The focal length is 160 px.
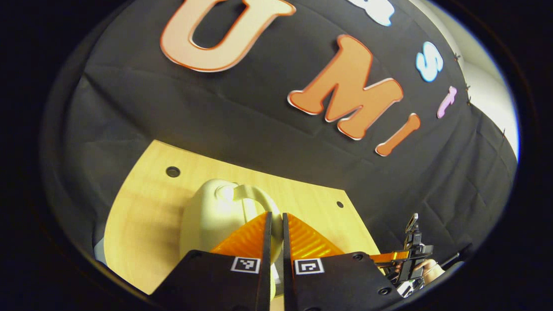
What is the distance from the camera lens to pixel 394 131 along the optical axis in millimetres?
592

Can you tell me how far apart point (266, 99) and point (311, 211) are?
0.608 meters

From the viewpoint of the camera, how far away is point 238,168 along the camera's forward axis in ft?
2.398

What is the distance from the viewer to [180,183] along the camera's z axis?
0.511 m

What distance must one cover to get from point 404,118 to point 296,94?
53.2 centimetres

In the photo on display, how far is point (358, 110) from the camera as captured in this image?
497 millimetres

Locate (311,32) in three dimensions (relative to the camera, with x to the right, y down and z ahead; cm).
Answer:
(9.2, -36.6, 29.4)

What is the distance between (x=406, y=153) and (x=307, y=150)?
660mm

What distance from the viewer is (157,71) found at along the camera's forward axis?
307 mm

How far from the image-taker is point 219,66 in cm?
34.1

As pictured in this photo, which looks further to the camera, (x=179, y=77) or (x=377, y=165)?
(x=377, y=165)

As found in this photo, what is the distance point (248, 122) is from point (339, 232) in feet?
2.360

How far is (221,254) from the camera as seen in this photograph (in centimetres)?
7.0

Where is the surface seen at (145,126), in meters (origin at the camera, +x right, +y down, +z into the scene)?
(-0.493, -0.117, 0.443)

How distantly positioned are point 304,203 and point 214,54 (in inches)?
30.44

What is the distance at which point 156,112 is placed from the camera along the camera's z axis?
16.23 inches

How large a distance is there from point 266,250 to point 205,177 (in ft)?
1.931

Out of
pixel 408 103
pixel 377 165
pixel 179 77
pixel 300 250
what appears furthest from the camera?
pixel 377 165

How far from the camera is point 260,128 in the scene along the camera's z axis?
1.714ft

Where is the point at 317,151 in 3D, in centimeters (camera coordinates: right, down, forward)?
(17.0, -1.8, 64.6)

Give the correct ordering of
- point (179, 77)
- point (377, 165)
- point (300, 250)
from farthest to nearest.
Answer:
point (377, 165)
point (179, 77)
point (300, 250)

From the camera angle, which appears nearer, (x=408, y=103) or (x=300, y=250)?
(x=300, y=250)
